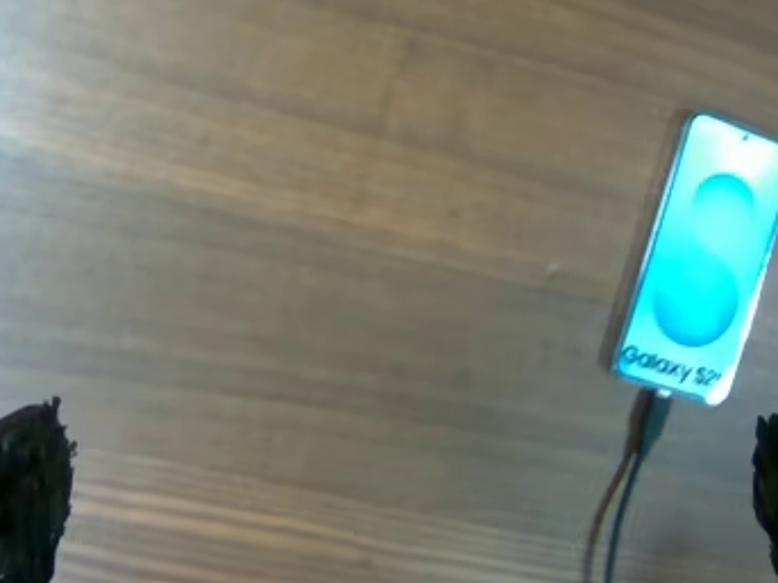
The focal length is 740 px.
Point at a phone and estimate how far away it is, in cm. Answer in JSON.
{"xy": [686, 311], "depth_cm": 38.8}
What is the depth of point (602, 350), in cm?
38.5
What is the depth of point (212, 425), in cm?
33.8
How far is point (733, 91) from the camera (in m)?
0.40
